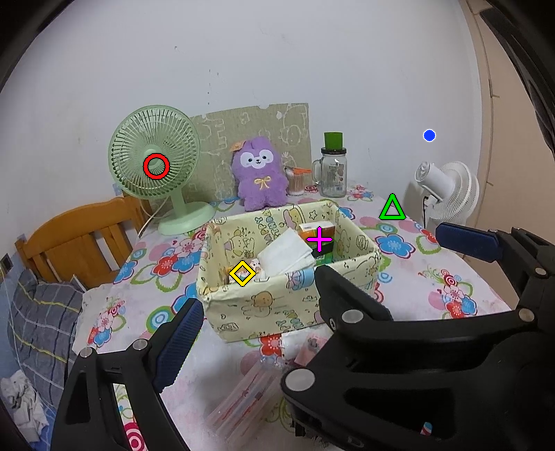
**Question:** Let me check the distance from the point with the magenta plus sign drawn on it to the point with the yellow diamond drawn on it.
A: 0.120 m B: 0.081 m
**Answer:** A

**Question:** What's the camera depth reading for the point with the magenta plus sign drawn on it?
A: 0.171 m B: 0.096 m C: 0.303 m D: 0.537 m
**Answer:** C

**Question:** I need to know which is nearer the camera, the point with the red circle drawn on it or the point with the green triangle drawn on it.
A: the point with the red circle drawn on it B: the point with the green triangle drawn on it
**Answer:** A

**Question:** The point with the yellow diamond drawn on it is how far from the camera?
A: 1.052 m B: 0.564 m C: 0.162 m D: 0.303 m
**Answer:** D

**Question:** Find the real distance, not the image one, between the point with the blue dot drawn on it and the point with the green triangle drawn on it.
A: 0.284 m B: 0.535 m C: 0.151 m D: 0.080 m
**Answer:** B

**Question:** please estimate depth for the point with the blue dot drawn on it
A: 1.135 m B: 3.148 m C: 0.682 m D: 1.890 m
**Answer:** C

